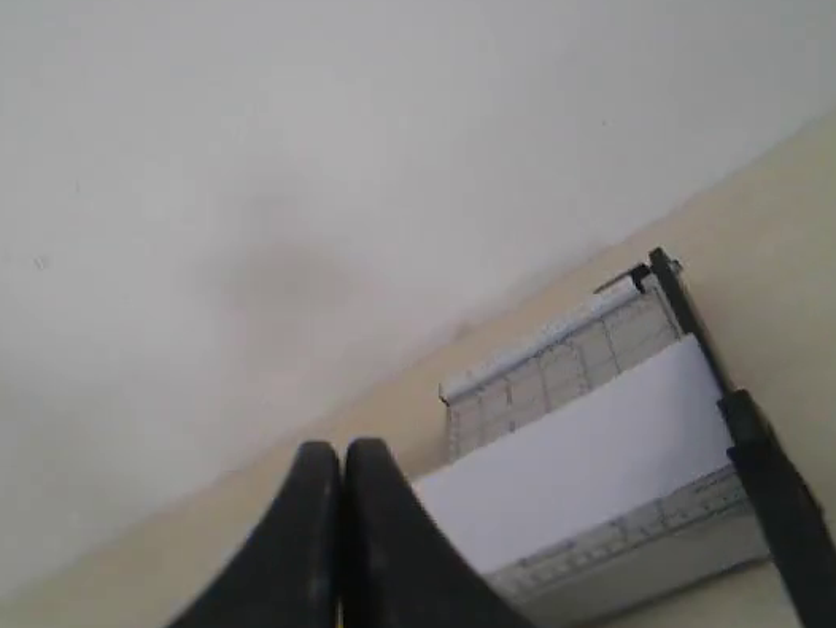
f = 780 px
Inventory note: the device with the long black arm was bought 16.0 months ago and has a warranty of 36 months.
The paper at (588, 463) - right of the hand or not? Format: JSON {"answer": true}
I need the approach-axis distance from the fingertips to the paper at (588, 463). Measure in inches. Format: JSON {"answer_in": 10.9}
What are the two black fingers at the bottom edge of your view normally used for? They are normally used for gripping and holding objects.
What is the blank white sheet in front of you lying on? The grid-marked board
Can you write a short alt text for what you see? A tilted, blurry view of a white sheet on a grid-marked board with a black arm, resting on a beige surface by a pale wall.
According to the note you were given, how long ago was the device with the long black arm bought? It was bought 16.0 months ago.
